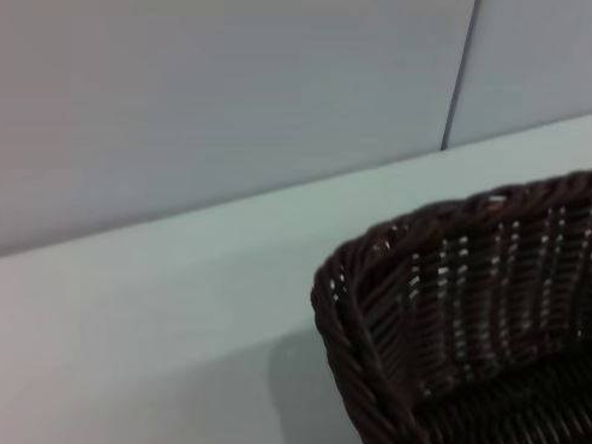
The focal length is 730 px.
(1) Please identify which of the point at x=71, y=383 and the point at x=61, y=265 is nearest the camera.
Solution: the point at x=71, y=383
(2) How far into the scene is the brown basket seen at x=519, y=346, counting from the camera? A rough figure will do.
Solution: 17 inches
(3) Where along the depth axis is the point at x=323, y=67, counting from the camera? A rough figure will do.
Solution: 20 inches
